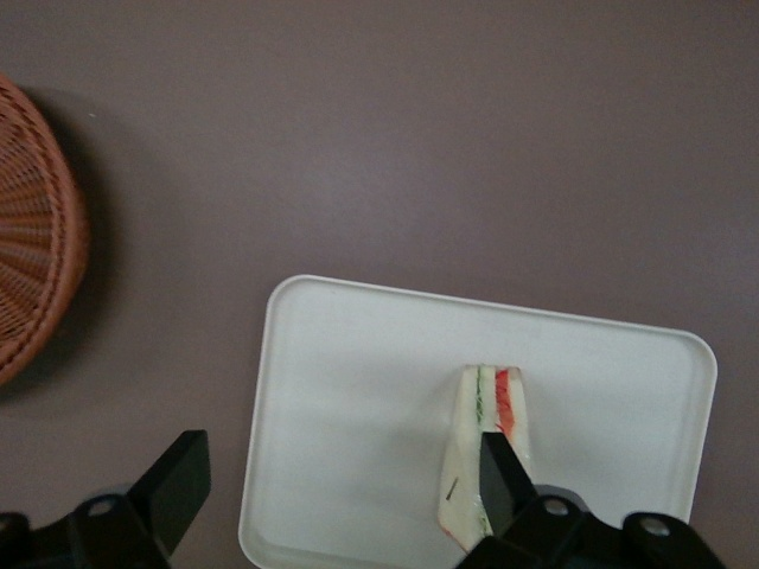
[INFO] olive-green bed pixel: no olive-green bed visible
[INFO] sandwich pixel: column 466, row 446
